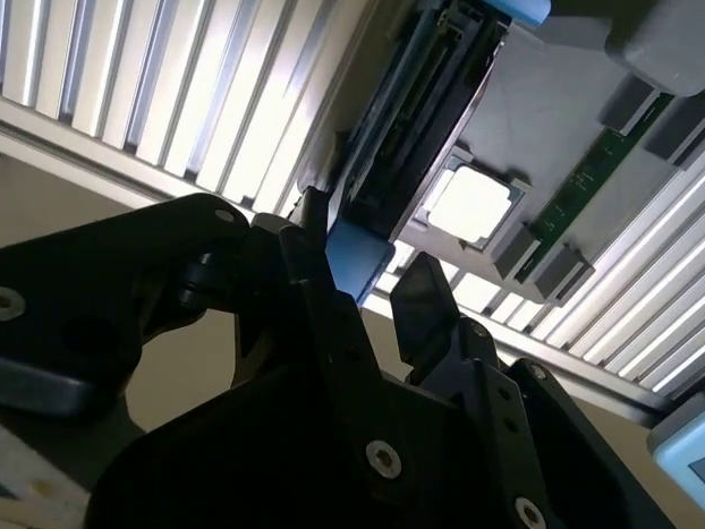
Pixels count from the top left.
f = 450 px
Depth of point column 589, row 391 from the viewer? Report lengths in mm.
394 millimeters
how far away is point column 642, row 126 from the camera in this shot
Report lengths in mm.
244 millimeters
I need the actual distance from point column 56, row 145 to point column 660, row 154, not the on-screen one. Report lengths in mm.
383 millimeters
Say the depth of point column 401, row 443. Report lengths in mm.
70 millimeters
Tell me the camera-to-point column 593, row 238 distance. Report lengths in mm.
308 millimeters
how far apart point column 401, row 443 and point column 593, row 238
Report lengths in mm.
290 millimeters
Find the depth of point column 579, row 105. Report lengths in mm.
262 millimeters
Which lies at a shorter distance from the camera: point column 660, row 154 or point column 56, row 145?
point column 660, row 154
